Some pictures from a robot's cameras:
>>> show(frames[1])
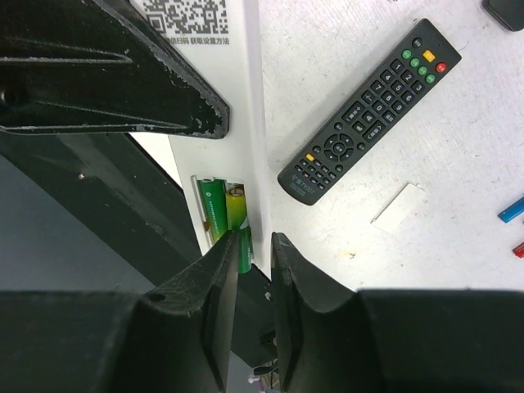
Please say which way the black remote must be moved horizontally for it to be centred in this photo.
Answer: left
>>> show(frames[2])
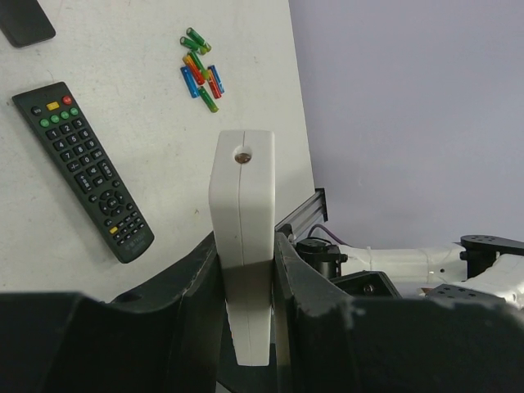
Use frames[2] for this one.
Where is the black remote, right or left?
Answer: left
